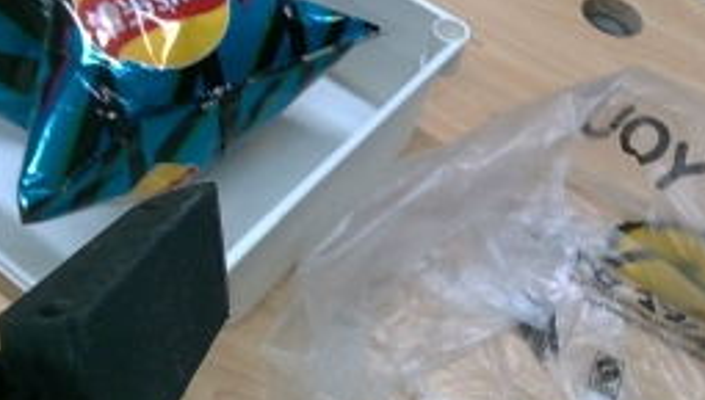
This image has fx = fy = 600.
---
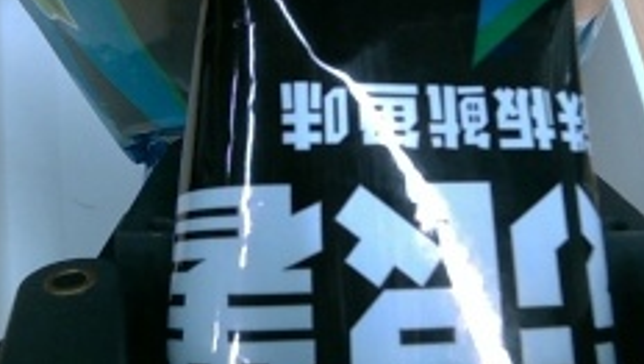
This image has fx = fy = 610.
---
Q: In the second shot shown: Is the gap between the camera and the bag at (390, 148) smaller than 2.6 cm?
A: No
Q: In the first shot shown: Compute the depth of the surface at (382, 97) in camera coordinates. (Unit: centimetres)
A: About 35.4 cm
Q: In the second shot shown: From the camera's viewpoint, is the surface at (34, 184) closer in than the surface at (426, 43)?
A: No
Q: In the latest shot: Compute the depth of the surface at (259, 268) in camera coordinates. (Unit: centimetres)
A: About 6.3 cm
